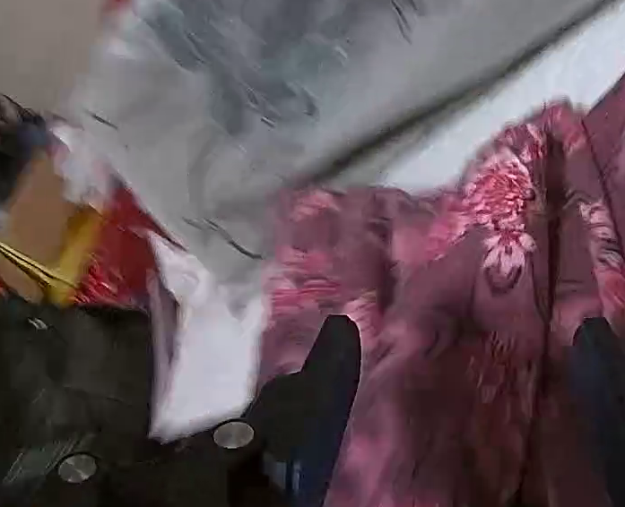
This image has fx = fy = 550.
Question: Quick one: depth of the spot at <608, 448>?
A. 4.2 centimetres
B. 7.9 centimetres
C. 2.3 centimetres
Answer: B. 7.9 centimetres

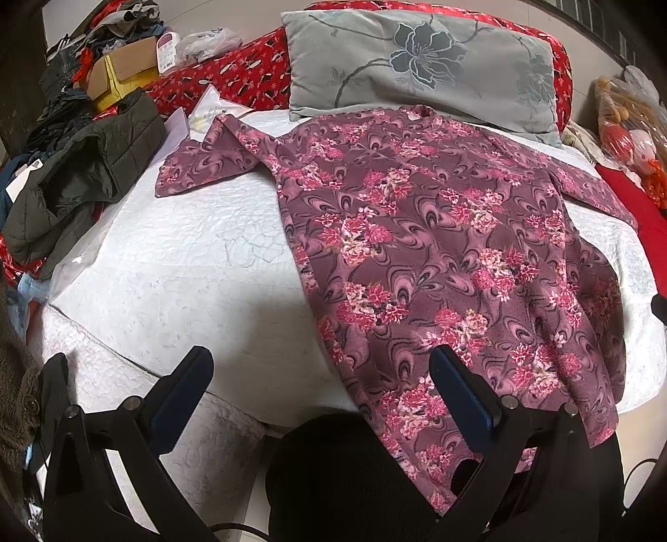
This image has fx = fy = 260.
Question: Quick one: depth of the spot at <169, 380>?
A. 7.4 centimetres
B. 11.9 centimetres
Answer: A. 7.4 centimetres

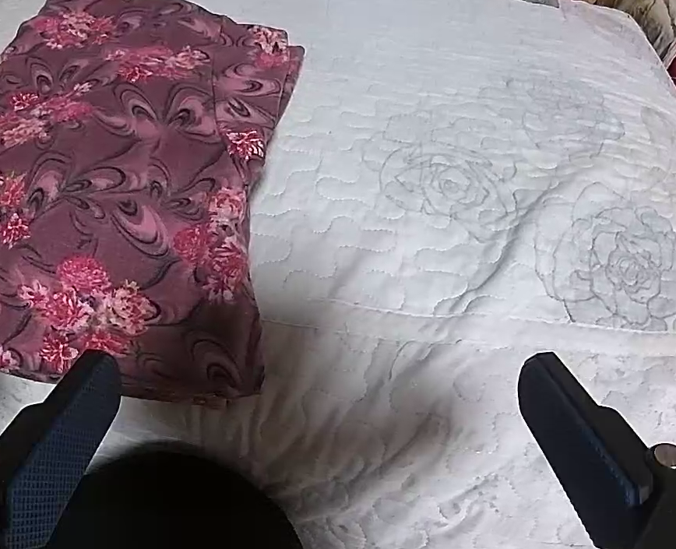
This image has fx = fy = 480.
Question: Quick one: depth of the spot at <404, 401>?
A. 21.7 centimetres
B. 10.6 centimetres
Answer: A. 21.7 centimetres

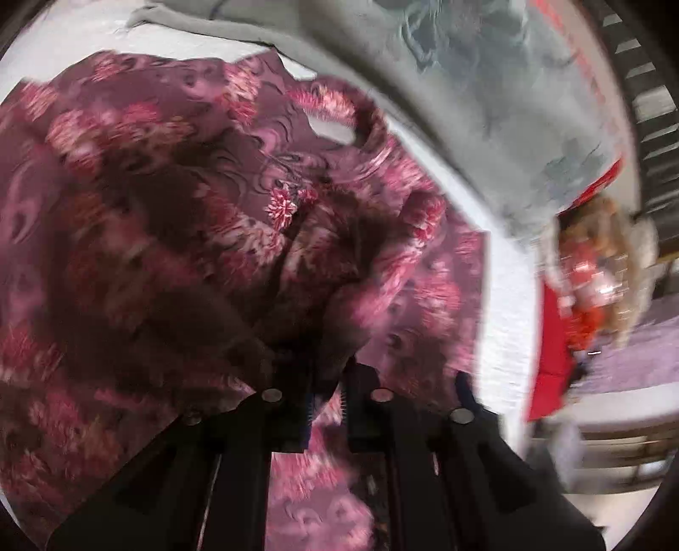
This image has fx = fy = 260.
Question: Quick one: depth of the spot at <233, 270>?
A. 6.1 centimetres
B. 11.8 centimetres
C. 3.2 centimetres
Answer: B. 11.8 centimetres

